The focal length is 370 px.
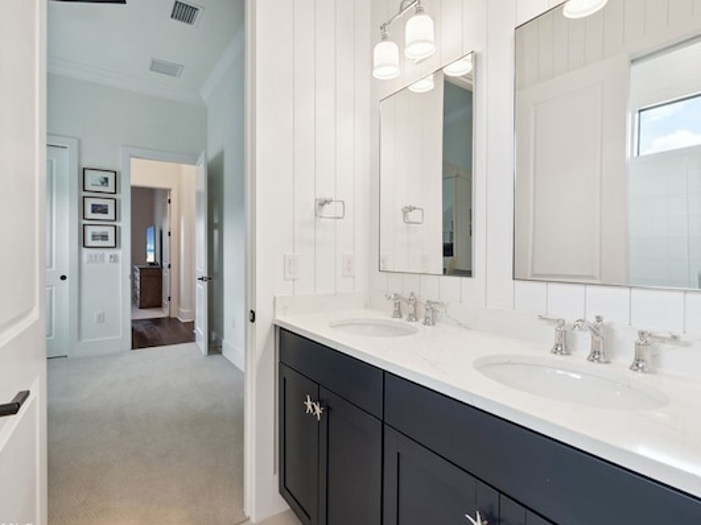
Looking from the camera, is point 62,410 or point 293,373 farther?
point 62,410

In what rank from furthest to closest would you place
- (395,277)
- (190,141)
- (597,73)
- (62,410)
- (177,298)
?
(177,298) > (190,141) > (62,410) > (395,277) > (597,73)

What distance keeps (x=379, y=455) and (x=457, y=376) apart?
0.40 metres

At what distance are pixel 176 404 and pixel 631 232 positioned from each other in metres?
3.11

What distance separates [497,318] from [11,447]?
1420 millimetres

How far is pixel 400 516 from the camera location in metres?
1.04

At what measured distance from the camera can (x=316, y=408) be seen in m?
1.43

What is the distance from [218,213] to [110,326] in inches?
68.9

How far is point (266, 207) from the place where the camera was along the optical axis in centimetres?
174

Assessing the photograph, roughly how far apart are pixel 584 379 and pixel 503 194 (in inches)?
27.2

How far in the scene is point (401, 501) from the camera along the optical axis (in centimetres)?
103

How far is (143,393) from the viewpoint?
3.13 metres

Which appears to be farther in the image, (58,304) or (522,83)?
(58,304)

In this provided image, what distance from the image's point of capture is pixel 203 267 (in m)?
4.45

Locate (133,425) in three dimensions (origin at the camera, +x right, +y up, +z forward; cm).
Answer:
(-146, -111, 258)

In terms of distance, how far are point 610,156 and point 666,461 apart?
89 cm

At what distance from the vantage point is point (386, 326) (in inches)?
69.1

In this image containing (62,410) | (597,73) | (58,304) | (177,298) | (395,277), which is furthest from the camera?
(177,298)

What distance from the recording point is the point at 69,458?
2149 mm

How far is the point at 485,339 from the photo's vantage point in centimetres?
131

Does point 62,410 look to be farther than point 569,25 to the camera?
Yes

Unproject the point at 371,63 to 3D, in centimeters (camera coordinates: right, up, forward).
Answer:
(12, 110, 205)

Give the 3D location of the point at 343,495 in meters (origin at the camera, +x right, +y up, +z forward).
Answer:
(-0.02, -0.80, 1.28)
